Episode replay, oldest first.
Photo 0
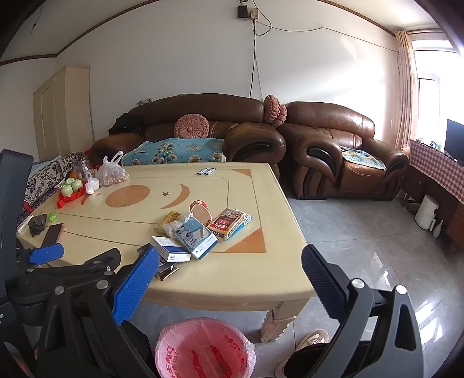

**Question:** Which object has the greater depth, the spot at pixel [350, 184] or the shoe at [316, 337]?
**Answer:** spot at pixel [350, 184]

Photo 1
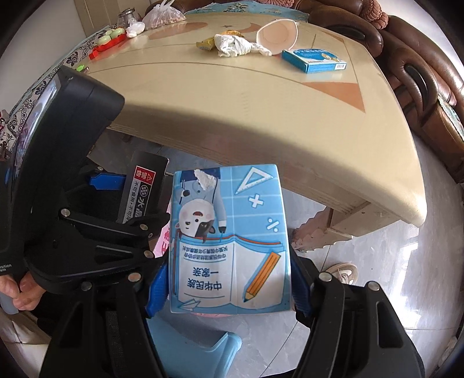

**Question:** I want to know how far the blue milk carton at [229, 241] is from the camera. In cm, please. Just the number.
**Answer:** 8.5

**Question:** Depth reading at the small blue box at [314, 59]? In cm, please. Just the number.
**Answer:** 19.5

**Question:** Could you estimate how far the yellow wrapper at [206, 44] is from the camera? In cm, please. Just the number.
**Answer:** 22.6

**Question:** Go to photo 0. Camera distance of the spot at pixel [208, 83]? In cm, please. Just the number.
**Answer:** 184.0

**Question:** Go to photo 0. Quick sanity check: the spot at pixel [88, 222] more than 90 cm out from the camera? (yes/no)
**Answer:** no

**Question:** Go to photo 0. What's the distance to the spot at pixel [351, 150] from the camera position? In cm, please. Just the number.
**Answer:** 152.7

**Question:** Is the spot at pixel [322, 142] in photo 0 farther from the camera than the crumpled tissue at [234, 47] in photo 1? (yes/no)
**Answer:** yes

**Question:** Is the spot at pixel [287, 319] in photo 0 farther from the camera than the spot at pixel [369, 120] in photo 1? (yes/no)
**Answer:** yes

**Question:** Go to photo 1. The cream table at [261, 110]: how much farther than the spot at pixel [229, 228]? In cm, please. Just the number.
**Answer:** 8.4

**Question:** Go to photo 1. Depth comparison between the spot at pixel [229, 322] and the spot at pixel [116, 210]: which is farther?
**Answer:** spot at pixel [229, 322]

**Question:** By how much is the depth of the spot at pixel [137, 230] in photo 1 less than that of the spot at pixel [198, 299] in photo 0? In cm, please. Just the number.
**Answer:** 19.8

